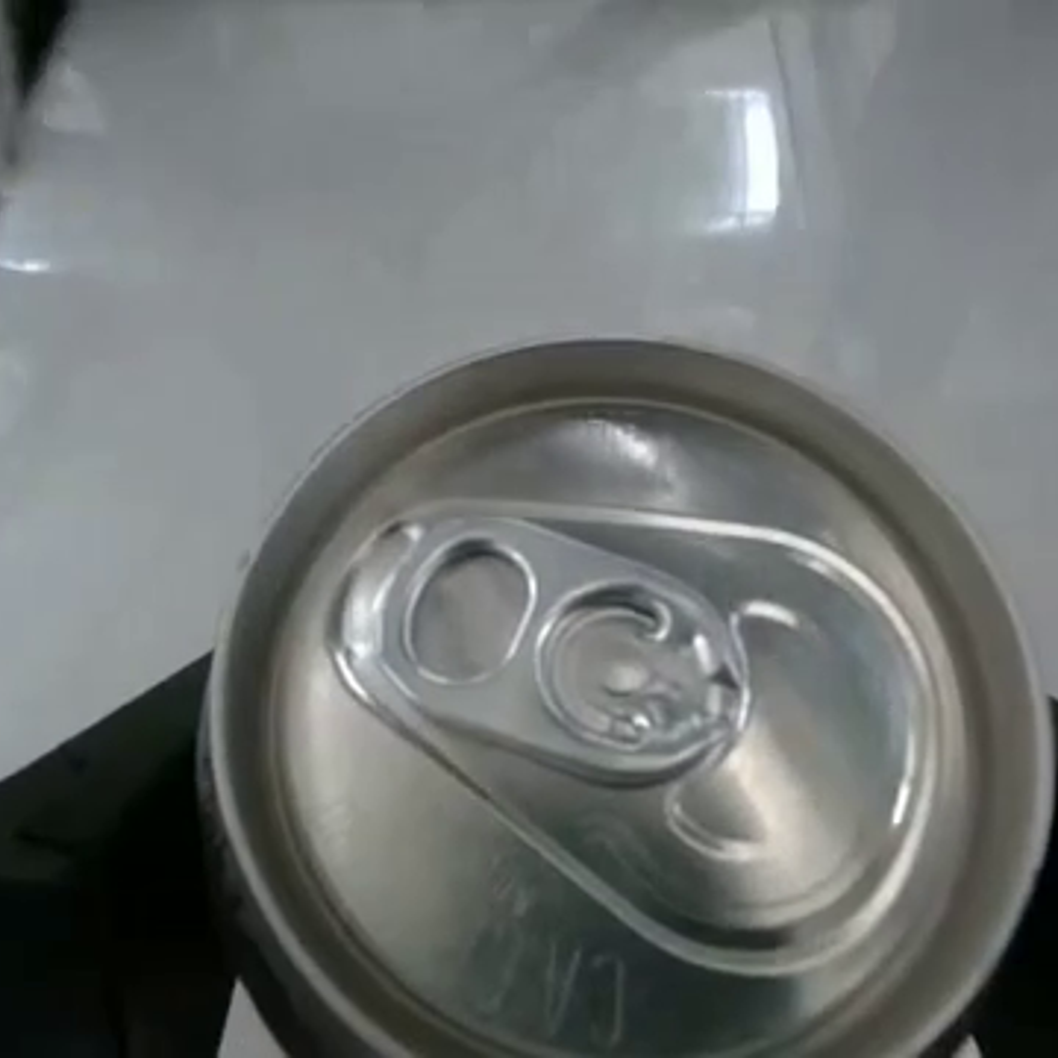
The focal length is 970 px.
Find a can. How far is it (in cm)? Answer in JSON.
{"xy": [627, 762], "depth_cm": 6.4}
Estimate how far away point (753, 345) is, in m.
0.258
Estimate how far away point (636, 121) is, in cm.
30.2
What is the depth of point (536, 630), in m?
0.069
